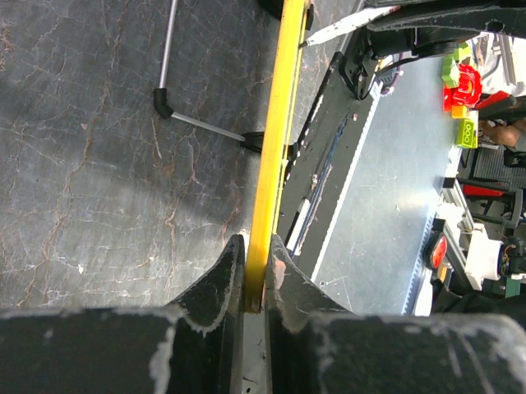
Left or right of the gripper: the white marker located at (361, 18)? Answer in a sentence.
Relative to the end effector, the white marker located at (361, 18) falls on the right.
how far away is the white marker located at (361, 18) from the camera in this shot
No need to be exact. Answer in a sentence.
The white marker located at (361, 18) is at a depth of 25 cm.
